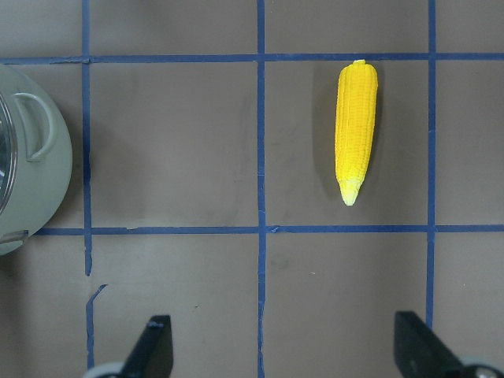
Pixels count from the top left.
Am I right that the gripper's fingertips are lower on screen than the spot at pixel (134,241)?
yes
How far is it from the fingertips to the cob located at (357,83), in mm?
374 mm
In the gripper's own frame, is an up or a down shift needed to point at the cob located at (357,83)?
up
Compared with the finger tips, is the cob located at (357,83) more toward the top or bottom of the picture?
top
